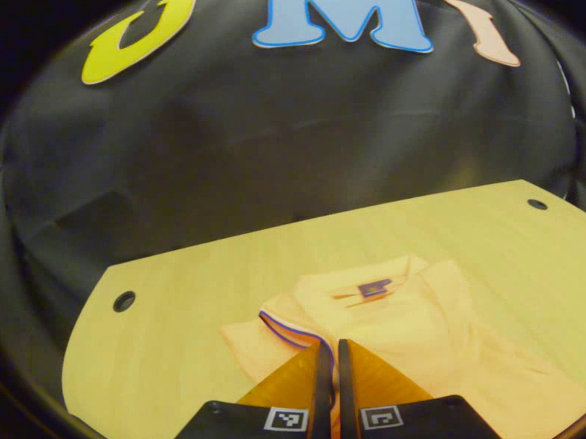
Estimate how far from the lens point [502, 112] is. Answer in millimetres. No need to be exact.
351 mm
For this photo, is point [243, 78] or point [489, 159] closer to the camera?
point [243, 78]
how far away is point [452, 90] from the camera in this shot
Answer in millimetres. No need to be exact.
339 mm
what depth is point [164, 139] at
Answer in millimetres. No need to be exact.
362 mm
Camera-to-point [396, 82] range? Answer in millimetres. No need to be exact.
338 mm
